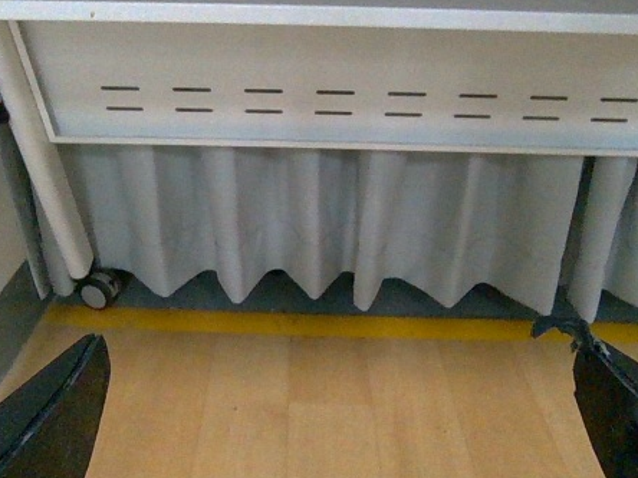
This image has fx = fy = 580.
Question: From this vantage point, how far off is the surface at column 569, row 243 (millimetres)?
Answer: Maybe 898 mm.

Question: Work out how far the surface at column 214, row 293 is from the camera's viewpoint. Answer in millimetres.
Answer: I'd say 962 mm.

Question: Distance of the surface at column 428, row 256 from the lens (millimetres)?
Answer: Close to 923 mm.

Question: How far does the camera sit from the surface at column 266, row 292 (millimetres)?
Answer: Approximately 970 mm.

